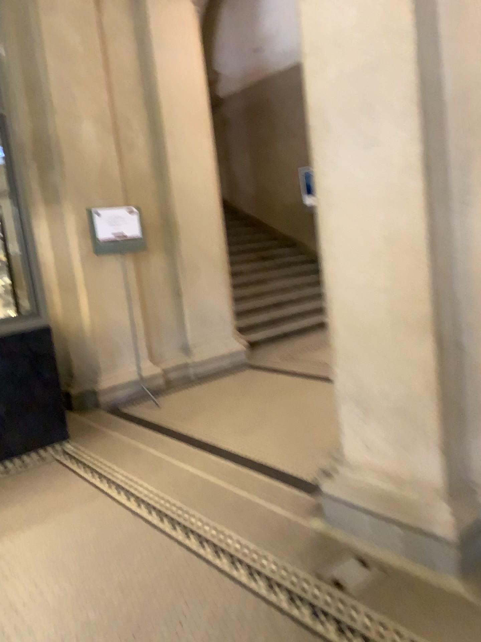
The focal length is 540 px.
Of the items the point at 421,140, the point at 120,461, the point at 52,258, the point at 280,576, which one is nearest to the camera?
the point at 421,140

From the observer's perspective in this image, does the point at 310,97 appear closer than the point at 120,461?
Yes

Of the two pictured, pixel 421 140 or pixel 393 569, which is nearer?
pixel 421 140

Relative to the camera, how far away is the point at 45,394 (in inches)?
161

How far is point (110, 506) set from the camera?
10.1 ft

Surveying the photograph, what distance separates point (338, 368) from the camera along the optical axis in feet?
8.03

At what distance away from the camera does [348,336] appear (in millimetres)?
2359

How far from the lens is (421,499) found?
220 centimetres

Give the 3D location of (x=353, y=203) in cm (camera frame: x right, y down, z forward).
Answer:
(46, -48, 221)

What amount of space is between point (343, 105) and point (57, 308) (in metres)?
3.60

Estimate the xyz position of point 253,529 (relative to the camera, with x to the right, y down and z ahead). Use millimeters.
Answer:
(57, 1030, 2637)

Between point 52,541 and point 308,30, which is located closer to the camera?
point 308,30

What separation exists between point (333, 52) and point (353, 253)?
2.66 feet

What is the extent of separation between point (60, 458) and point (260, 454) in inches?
58.6

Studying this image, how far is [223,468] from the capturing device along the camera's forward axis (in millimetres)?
3387

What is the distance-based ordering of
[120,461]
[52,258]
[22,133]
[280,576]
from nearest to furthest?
[280,576]
[120,461]
[22,133]
[52,258]

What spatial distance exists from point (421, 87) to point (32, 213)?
314 cm

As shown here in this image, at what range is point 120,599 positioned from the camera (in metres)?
2.21

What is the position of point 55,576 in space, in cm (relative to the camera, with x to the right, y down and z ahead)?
(-84, 116, 243)

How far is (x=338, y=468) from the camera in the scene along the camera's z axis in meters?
2.54

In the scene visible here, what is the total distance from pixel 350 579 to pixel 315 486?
2.75 ft

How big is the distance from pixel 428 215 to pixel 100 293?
361 cm

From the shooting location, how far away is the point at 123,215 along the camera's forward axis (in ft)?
15.7
